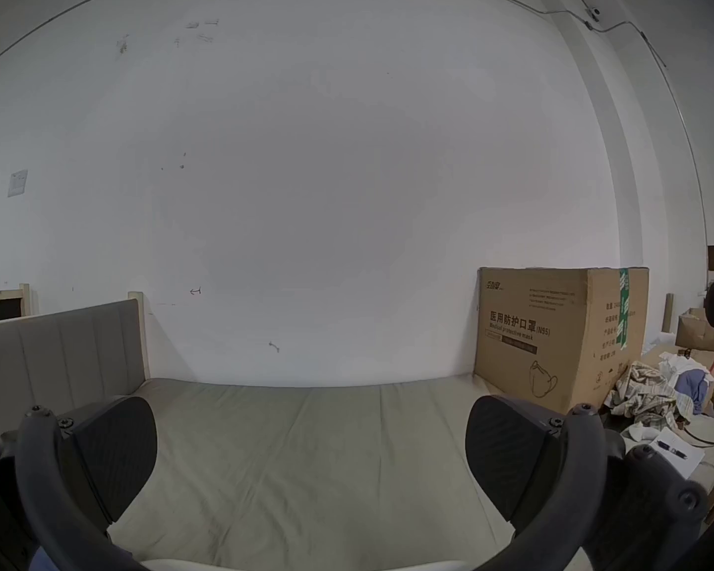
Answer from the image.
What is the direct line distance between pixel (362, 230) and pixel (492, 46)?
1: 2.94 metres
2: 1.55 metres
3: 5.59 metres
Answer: 2: 1.55 metres
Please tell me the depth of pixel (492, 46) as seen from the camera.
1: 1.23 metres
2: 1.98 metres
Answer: 1: 1.23 metres
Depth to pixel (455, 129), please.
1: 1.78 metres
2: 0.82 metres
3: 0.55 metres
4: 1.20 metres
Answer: 4: 1.20 metres
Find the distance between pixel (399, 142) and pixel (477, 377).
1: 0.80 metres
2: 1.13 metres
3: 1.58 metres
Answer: 2: 1.13 metres
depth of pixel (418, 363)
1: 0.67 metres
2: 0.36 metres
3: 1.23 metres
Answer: 3: 1.23 metres
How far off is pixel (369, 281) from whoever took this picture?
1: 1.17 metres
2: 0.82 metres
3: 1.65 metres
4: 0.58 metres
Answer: 1: 1.17 metres
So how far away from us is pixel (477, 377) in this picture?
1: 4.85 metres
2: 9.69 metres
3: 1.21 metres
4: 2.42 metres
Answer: 3: 1.21 metres
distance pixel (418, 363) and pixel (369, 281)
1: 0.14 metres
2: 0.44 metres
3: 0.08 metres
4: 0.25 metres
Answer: 2: 0.44 metres
